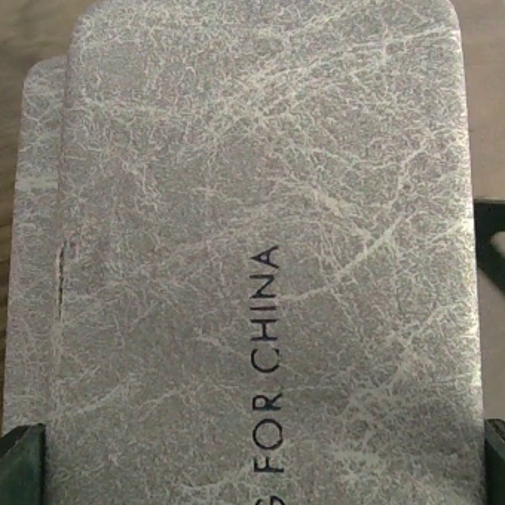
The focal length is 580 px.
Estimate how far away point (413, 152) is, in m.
0.087
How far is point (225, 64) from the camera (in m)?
0.092
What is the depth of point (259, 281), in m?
0.085
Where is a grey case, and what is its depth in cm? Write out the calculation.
Location: (266, 404)
Opposite edges: (57, 289), (474, 289)
Apparent size = 474 − 57 = 417 px
Real size ≈ 6.1 cm
Depth = focal length × real size ÷ apparent size = 580 × 6.1 ÷ 417 = 8.5 cm
